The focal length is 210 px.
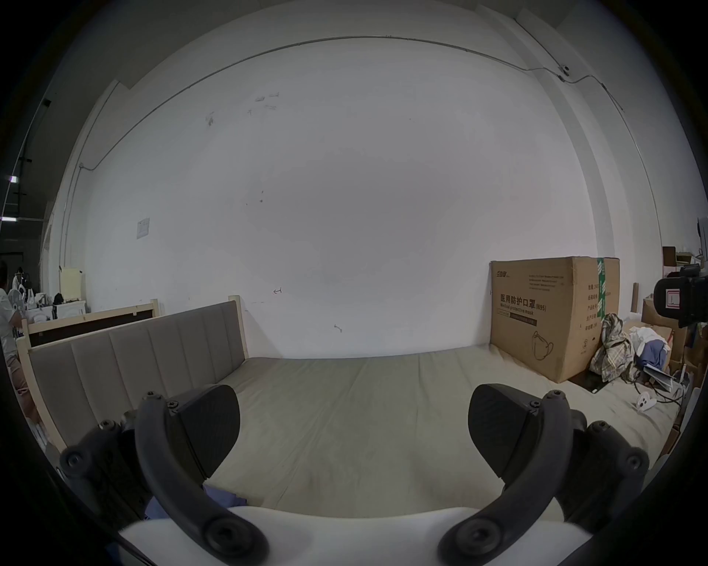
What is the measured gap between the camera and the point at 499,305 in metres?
1.006

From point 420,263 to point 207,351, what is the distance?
3.797 ft

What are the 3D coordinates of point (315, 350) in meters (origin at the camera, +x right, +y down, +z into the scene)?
(-0.225, 0.384, 1.141)

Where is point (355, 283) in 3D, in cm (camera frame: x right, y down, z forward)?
(0.6, 0.1, 111.3)

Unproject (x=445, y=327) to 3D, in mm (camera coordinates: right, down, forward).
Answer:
(515, 250, 1102)

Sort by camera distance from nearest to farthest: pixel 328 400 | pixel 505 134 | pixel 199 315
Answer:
pixel 328 400 → pixel 199 315 → pixel 505 134

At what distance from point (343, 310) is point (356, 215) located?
525 millimetres

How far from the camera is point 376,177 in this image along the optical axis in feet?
3.529

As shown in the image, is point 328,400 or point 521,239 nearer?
point 328,400

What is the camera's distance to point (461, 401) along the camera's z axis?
1.934 ft

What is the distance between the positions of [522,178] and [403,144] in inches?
33.93

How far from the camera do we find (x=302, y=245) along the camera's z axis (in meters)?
1.116

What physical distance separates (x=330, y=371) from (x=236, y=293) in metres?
0.732

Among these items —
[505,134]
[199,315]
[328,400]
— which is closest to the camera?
[328,400]

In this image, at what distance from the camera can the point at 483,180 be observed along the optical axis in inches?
40.76

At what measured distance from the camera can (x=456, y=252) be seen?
3.536 feet

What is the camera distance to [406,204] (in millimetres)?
1077

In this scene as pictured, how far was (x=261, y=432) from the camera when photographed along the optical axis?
48.8 centimetres

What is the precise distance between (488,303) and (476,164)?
87.0 cm

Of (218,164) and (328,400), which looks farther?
(218,164)

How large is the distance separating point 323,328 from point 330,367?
23.0 cm

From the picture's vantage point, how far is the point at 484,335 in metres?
1.092

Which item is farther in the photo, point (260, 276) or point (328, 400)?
point (260, 276)
